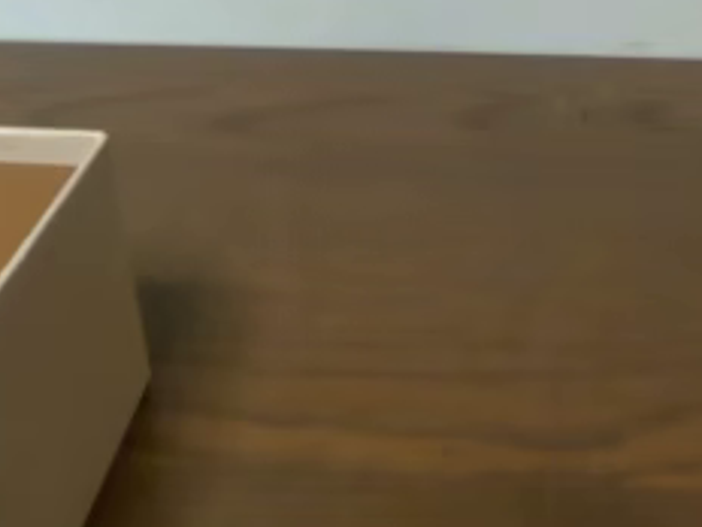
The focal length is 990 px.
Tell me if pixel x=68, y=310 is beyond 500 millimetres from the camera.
No
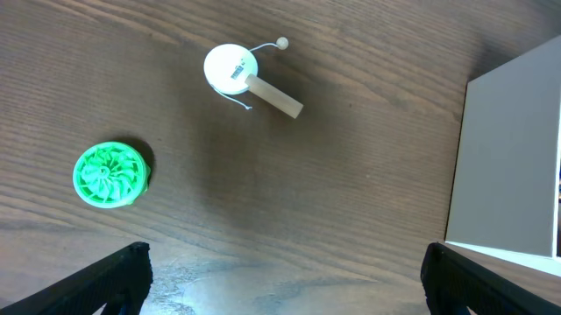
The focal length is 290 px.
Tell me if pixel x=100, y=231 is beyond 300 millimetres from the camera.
No
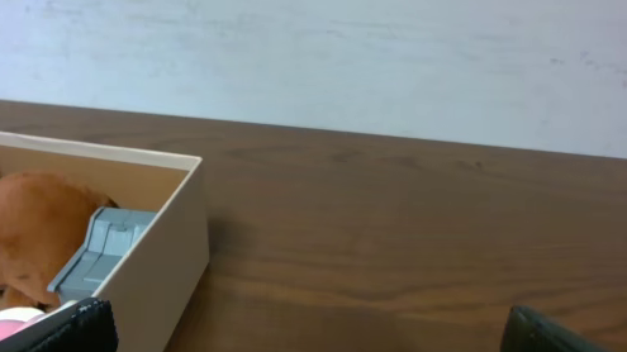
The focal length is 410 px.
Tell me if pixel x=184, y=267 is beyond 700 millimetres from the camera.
No
